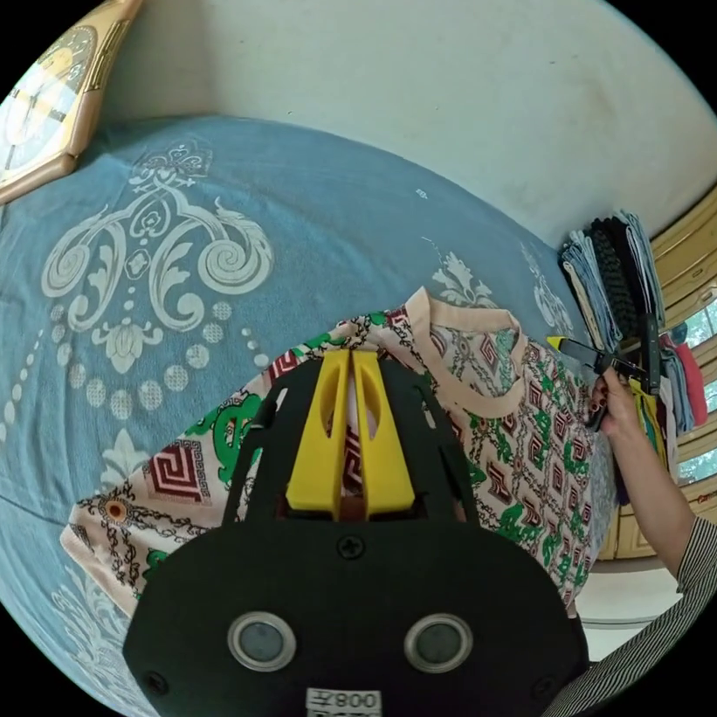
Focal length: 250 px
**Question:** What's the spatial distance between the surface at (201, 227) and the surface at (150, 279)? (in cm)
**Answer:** Close to 6.5 cm.

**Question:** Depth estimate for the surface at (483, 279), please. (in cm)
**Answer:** It's roughly 31.9 cm from the lens.

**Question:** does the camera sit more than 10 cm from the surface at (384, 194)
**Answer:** Yes

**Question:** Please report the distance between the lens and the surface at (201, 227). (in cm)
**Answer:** 16.6 cm from the camera.

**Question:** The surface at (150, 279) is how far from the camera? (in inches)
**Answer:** Somewhere near 5.4 in.

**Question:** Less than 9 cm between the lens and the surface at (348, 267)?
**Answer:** No

